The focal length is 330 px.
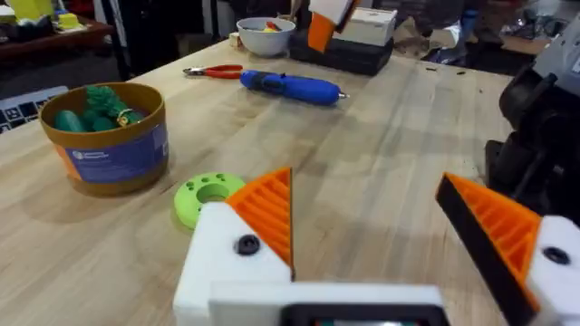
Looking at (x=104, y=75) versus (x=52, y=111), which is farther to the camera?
(x=104, y=75)

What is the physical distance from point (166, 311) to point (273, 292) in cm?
24.0

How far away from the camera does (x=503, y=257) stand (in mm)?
148

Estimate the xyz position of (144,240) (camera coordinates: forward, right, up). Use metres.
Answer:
(0.361, -0.156, -0.081)

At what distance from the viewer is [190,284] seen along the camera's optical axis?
0.116 meters

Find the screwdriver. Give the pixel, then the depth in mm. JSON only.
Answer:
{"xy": [290, 87], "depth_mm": 642}

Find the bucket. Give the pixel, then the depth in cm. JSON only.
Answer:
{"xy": [110, 136], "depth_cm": 35.6}

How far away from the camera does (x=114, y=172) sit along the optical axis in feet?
1.266

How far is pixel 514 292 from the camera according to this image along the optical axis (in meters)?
0.146

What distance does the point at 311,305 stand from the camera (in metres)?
0.099

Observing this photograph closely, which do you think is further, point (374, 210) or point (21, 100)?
point (21, 100)

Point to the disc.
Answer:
(209, 196)

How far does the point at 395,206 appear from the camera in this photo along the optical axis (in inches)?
16.58

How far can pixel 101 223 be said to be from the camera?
0.378 m

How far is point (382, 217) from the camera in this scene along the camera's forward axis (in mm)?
404

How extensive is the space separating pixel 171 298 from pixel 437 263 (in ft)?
0.893

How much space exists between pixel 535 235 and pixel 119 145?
0.374m

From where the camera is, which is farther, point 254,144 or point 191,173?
point 254,144

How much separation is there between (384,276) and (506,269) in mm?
203

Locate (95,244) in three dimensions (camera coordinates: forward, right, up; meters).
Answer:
(0.352, -0.205, -0.084)
